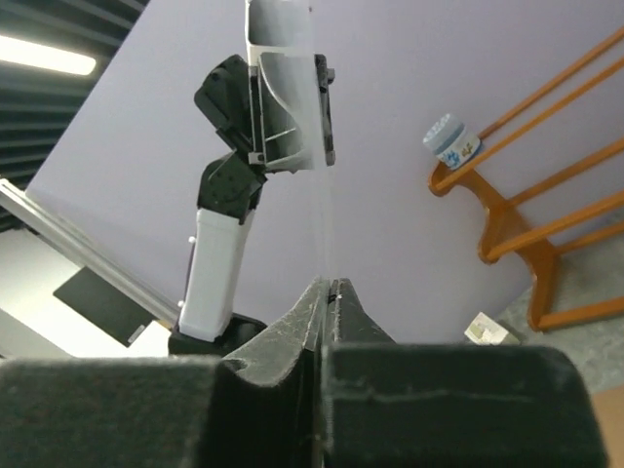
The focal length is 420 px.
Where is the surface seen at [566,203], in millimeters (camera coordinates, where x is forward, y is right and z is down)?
(721, 459, -55)

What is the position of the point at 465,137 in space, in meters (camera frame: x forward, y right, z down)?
(0.635, 0.238, -0.149)

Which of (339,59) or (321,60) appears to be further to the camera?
(339,59)

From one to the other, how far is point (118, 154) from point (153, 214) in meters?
0.125

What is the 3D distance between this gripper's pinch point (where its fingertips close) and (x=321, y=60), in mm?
298

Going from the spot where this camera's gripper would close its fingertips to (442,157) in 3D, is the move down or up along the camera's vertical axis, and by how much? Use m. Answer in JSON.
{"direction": "up", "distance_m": 0.140}

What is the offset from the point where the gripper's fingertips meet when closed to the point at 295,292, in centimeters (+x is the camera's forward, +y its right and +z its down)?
(73.5, -3.9, 10.4)

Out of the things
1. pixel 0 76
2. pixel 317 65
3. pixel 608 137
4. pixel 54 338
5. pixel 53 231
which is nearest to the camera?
pixel 317 65

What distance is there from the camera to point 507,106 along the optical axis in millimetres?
710

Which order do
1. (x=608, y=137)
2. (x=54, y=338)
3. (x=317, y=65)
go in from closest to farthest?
(x=317, y=65) < (x=608, y=137) < (x=54, y=338)

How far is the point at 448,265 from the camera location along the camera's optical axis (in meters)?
0.821

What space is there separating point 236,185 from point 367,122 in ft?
1.172

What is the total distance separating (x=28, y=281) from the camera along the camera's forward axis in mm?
3514

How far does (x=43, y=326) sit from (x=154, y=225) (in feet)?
9.960

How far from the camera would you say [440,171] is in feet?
2.283

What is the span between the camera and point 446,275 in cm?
82.8

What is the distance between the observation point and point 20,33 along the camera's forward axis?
250.6cm

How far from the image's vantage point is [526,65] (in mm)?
684

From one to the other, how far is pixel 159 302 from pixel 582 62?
2.730ft

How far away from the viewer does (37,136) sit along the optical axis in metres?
3.242

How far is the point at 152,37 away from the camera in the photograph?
73.7 cm

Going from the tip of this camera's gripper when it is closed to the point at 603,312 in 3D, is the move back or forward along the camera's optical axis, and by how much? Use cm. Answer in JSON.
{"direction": "forward", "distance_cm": 42.3}

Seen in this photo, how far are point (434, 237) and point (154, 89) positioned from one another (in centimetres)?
57.7

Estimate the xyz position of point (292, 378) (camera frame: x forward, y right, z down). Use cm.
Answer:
(6.1, -0.3, 2.1)

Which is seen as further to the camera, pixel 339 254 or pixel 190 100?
pixel 339 254

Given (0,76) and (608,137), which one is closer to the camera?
(608,137)

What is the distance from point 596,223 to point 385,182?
0.386 m
